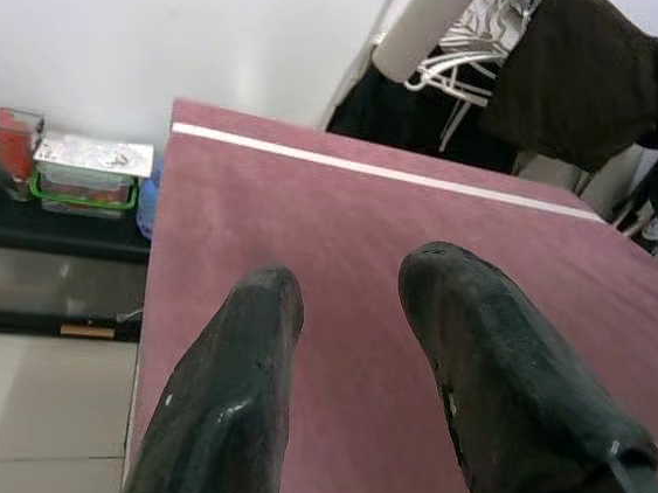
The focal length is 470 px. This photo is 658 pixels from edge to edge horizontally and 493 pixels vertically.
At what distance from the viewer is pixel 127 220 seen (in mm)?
1016

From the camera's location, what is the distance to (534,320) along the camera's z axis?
6.8cm

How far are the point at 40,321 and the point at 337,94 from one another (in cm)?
78.0

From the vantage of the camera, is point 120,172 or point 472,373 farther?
point 120,172

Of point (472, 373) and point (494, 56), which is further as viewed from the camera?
point (494, 56)

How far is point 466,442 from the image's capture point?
72 millimetres

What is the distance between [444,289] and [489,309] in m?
0.012

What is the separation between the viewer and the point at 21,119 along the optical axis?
0.876 metres

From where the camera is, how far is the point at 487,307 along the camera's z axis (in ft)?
0.231

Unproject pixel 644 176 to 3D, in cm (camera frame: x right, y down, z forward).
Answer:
(67.1, -14.9, 101.9)

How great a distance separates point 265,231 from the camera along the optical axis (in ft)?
1.393

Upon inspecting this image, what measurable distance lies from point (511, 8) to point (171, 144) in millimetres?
633

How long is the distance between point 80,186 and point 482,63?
2.638 feet

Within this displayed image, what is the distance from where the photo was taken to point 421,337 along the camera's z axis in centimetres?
9.4

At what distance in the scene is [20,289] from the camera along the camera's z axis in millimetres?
962

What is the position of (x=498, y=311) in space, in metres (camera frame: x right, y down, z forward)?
(0.024, 0.009, 0.069)

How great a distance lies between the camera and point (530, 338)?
0.064 meters

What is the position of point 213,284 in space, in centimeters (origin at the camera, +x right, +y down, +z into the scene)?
(-8.4, 2.7, 33.9)

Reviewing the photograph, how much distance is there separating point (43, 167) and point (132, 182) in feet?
0.538

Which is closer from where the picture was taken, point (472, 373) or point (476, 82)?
point (472, 373)
